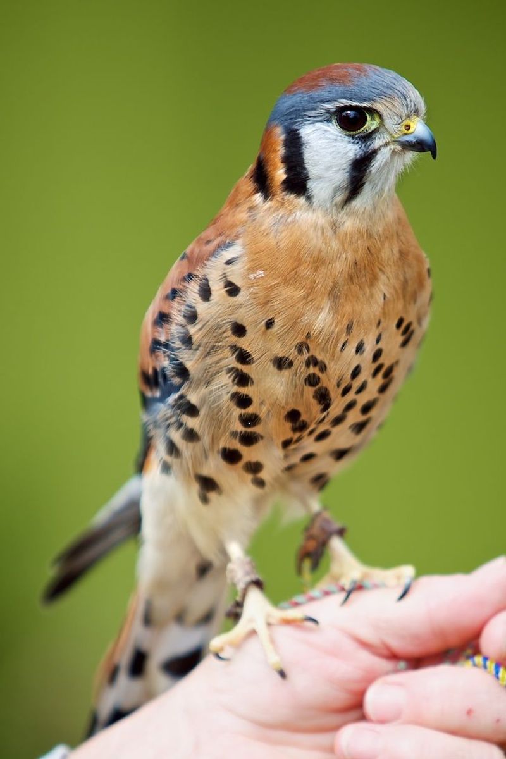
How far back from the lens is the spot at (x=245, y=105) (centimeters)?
Around 40.8 centimeters.

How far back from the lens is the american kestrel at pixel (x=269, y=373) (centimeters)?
Around 36.6 centimeters.

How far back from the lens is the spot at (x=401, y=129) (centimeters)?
Around 33.1 centimeters.

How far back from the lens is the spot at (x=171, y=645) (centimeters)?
Around 47.7 centimeters.

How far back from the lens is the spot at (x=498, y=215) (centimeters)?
Around 44.8 centimeters.

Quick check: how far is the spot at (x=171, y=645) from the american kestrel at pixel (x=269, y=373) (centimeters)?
approx 15.2 centimeters

